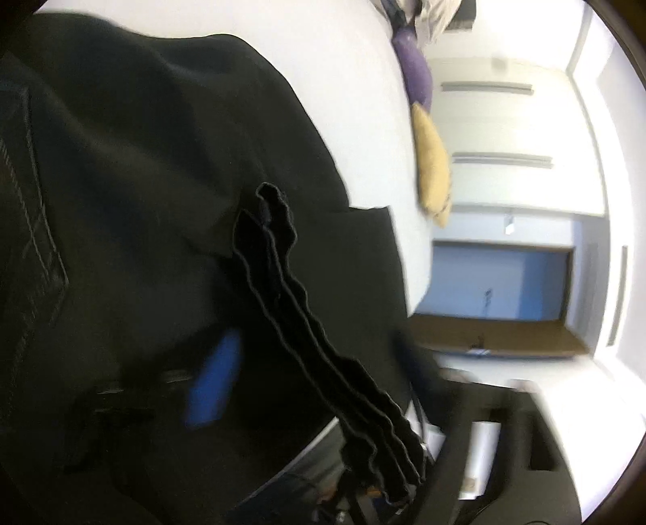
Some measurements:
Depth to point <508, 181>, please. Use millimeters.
1937 millimeters.
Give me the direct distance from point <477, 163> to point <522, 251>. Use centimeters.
119.3 centimeters.
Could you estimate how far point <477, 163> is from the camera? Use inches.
80.6 inches.
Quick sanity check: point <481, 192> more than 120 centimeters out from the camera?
Yes.
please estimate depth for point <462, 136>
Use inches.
79.8 inches.
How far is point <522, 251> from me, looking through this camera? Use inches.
88.7 inches.
